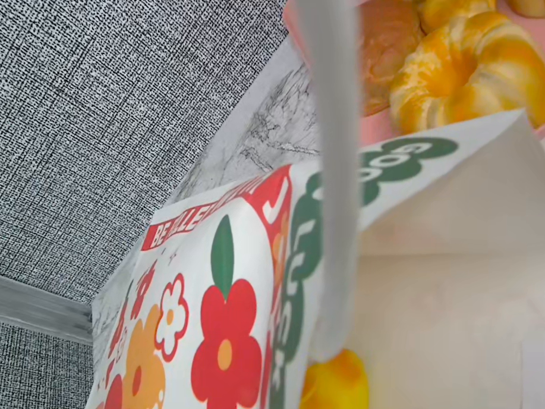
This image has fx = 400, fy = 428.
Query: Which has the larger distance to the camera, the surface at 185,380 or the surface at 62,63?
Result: the surface at 62,63
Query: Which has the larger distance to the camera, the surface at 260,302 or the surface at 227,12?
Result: the surface at 227,12
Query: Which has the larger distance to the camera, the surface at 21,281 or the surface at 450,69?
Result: the surface at 21,281
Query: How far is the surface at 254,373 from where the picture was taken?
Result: ~10.1 cm
